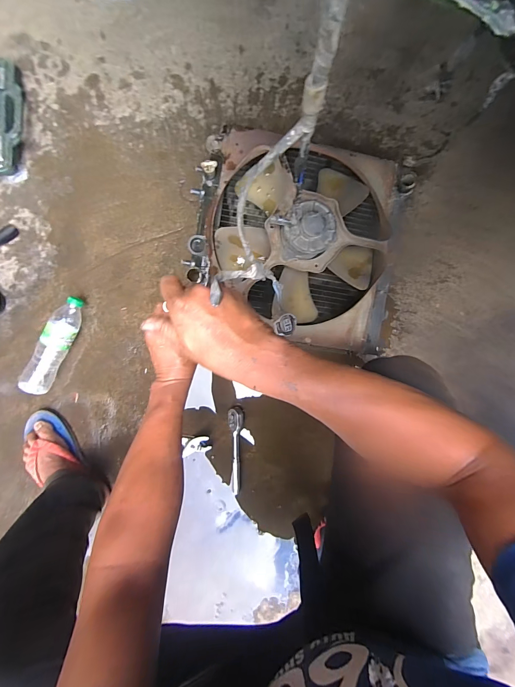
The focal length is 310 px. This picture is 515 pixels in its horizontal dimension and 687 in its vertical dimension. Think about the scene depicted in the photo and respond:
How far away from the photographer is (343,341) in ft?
1.814

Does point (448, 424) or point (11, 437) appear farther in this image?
point (11, 437)

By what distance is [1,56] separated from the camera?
0.673 m

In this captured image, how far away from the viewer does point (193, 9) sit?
2.146 feet

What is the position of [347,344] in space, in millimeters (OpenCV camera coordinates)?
(160, 1, 555)

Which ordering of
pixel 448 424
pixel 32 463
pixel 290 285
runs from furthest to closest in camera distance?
pixel 32 463
pixel 290 285
pixel 448 424

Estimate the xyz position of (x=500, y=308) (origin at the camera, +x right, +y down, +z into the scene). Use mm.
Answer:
(514, -75, 664)

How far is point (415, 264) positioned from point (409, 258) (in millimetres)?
18

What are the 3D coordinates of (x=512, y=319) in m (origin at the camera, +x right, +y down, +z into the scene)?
(0.542, -0.050, 0.666)

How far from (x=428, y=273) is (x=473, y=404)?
0.974ft

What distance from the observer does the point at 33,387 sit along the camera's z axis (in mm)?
662

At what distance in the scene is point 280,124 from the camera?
2.177 feet

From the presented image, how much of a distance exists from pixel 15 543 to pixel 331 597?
0.434 meters

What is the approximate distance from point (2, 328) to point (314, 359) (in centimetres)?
74.0

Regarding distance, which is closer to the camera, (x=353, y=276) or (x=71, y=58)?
(x=353, y=276)

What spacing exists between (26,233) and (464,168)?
3.088ft

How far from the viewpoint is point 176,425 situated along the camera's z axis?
0.425m

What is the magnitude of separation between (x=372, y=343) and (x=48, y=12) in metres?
0.961

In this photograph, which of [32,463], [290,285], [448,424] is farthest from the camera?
[32,463]

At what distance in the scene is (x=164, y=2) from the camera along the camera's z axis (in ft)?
2.154

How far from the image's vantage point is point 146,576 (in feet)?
1.012

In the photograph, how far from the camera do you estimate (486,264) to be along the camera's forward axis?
0.661 meters
